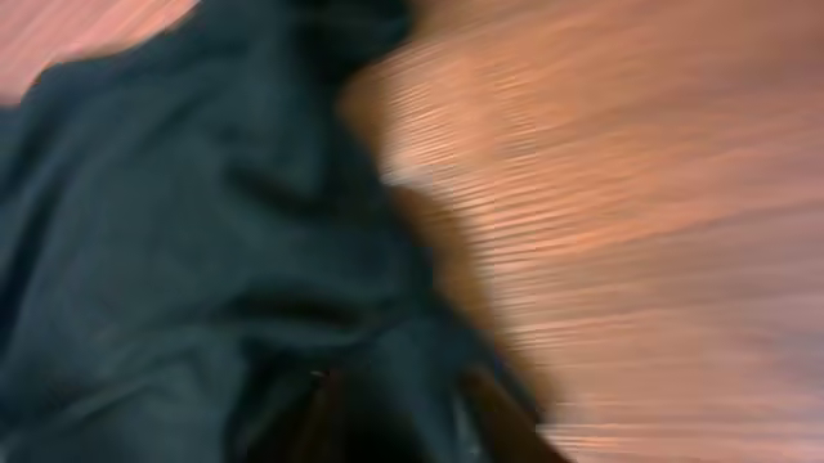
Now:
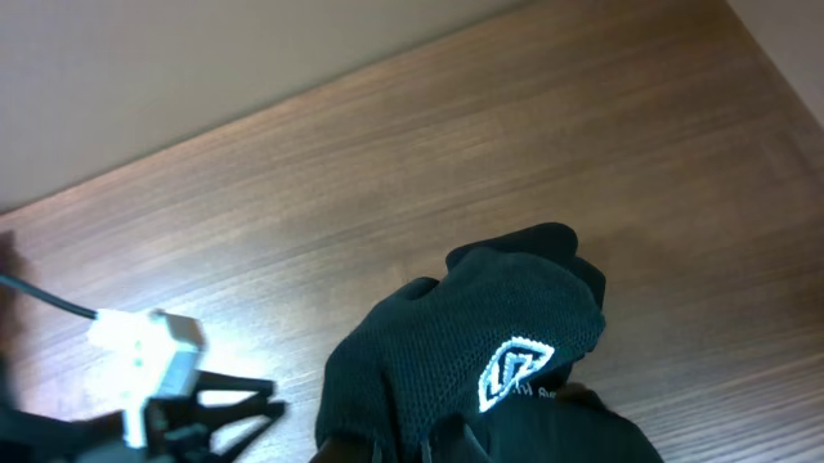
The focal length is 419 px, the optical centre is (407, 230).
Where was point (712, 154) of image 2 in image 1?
out of view
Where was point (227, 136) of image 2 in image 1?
out of view
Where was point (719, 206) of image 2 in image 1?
out of view
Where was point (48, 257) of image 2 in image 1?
out of view
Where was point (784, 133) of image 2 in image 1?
out of view
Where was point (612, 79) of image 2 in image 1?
out of view
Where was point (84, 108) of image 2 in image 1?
out of view
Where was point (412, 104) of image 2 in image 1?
out of view
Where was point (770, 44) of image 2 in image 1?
out of view
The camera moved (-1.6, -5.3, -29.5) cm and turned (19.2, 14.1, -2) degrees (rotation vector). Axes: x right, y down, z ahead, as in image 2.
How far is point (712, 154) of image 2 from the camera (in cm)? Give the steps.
Same point in image 1: out of view, so can't triangulate
Depth by eye ≈ 46.6 cm
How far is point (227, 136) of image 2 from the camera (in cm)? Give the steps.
Same point in image 1: out of view, so can't triangulate
Depth by eye ≈ 60.6 cm
